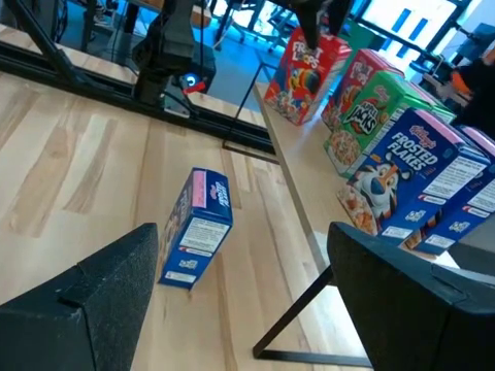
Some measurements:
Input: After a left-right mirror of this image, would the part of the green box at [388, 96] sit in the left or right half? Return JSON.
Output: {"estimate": "left"}
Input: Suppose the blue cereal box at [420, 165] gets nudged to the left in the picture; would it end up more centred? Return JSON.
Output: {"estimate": "yes"}
